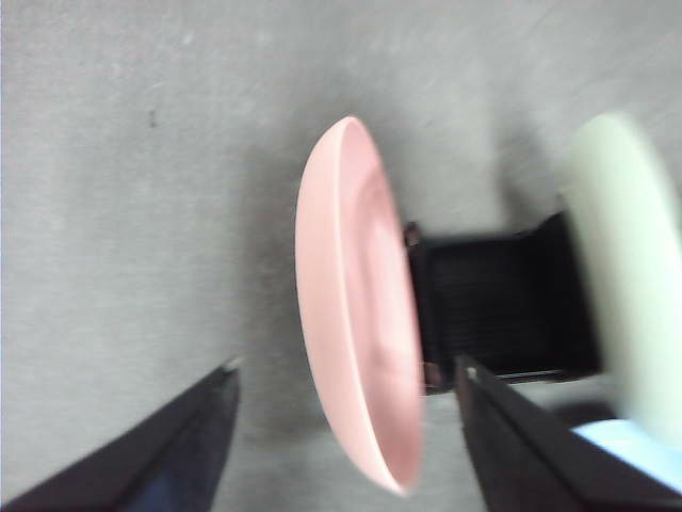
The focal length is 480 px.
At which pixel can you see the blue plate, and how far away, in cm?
(639, 448), 35.1 cm

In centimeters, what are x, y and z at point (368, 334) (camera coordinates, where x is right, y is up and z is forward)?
(1.2, -5.0, 31.0)

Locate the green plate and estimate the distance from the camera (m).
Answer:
(629, 277), 0.210 m

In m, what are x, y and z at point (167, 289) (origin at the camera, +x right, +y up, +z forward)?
(-0.137, -0.025, 0.366)

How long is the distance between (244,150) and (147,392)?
20.1cm

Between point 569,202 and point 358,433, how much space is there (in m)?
0.18

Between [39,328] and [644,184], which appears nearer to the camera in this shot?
[644,184]

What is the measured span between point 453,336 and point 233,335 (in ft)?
0.54

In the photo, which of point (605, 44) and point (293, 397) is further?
point (605, 44)

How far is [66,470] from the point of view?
7.6cm

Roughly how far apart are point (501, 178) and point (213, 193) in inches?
9.56

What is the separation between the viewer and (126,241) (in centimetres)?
37.3

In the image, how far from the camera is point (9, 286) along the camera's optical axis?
14.01 inches

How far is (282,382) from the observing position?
0.35 metres

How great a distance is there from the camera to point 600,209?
22.7 centimetres

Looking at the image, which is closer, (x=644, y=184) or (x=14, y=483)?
(x=644, y=184)

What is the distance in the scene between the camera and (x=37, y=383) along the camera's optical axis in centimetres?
34.0

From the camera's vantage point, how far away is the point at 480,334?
1.219 ft

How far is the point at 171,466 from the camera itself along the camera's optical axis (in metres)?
0.09
